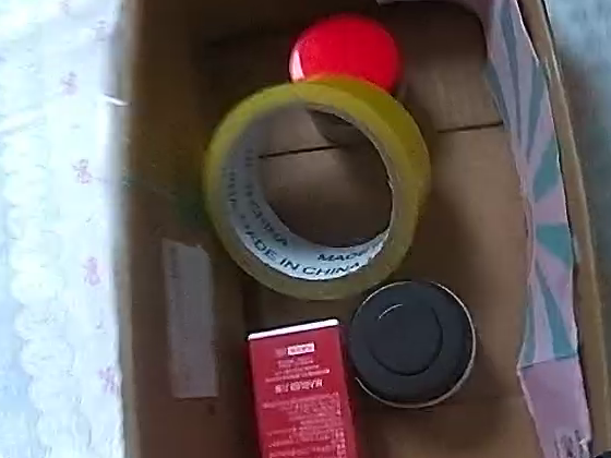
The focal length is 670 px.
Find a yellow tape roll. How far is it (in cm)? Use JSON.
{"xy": [279, 257], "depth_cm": 30.3}
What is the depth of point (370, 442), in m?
0.30
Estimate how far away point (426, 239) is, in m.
0.32
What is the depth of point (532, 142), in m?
0.26
